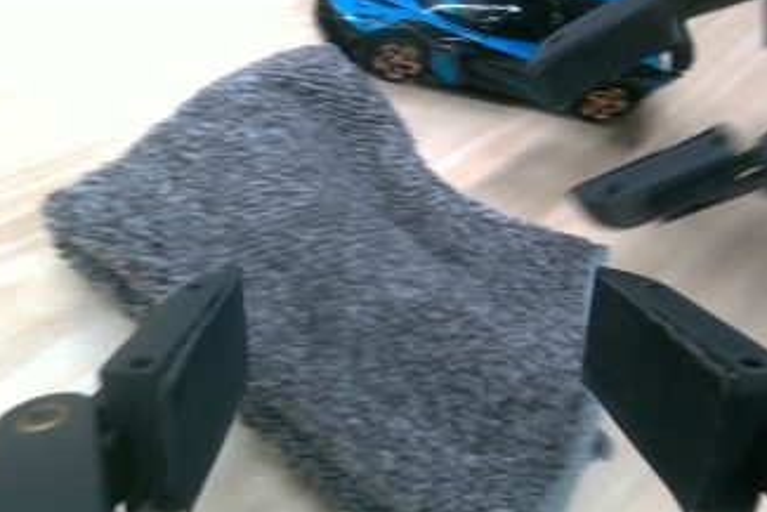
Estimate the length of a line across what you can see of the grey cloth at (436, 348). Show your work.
Real size ≈ 14.3 cm
Edge pixels: (178, 110), (577, 479)
Size in the image = √((577 - 178)² + (479 - 110)²) = 543 px
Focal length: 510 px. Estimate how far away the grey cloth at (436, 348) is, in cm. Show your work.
Distance from the camera = focal length × real size / size in the image = 510 × 14.3 / 543 = 13.4 cm
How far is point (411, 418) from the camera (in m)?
0.131
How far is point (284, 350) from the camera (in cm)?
11.7
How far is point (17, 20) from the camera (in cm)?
17.8
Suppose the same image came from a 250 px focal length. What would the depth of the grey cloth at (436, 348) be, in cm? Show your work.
Distance from the camera = focal length × real size / size in the image = 250 × 14.3 / 543 = 6.6 cm
